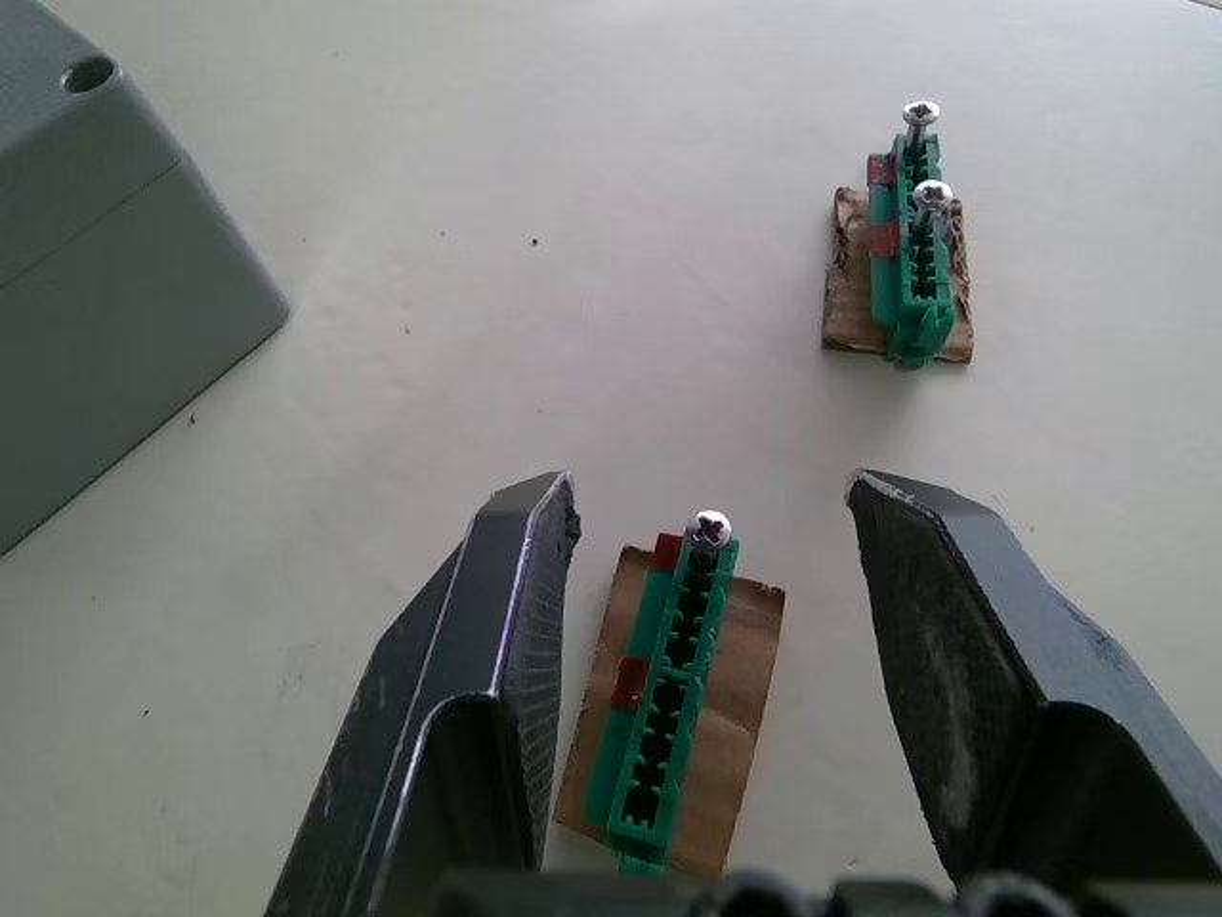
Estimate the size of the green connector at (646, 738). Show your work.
Physical size ~ 4.4 cm
Edges: (620, 850), (691, 549)
Size in the image = sqrt((691 - 620)**2 + (850 - 549)**2) = 309 px
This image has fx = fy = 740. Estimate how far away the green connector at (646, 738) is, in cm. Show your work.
Depth = focal length * physical size / size in the image = 740 * 4.4 / 309 = 10.5 cm
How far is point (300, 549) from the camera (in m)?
0.132
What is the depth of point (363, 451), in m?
0.141
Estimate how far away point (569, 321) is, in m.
0.152
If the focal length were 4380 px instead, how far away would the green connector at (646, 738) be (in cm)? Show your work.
Depth = focal length * physical size / size in the image = 4380 * 4.4 / 309 = 62.4 cm
